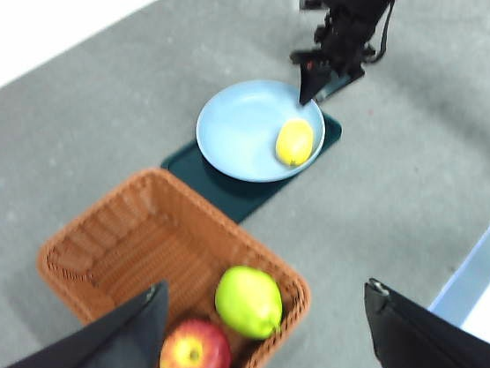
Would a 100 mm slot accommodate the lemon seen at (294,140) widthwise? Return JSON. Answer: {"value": true}
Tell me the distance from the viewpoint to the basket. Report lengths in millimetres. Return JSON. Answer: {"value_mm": 557}
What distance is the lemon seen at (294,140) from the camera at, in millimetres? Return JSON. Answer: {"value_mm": 588}
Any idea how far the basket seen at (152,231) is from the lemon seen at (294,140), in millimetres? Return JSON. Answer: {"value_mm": 242}
